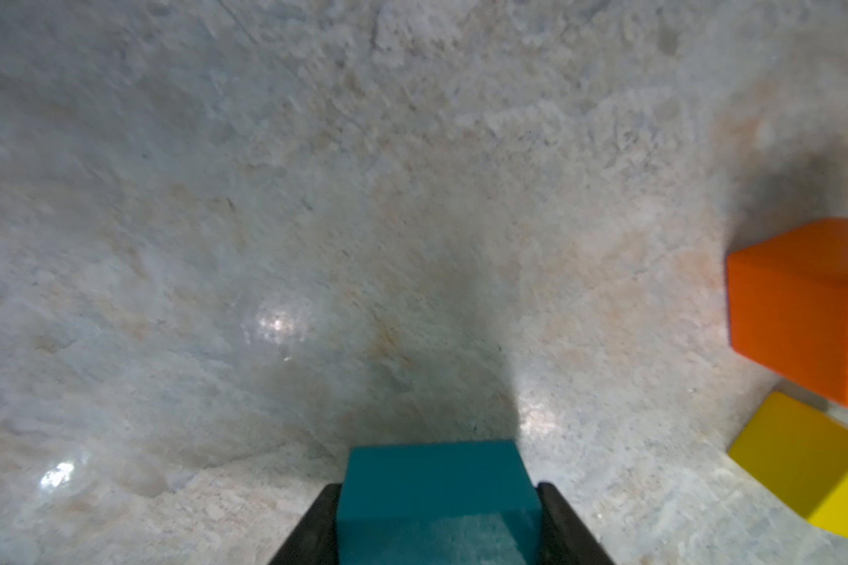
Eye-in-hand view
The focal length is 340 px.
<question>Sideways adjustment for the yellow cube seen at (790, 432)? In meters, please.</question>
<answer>Maybe 0.102 m to the right.</answer>
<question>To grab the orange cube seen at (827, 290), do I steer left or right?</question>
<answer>Right.</answer>
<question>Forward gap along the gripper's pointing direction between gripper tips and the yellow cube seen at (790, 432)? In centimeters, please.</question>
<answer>0.9 cm.</answer>
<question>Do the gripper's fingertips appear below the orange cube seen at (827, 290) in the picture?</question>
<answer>Yes.</answer>
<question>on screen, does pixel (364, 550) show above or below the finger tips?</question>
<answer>Pixel (364, 550) appears below the finger tips in the photo.</answer>
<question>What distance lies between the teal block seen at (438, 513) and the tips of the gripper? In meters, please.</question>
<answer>Estimated at 0.019 m.</answer>
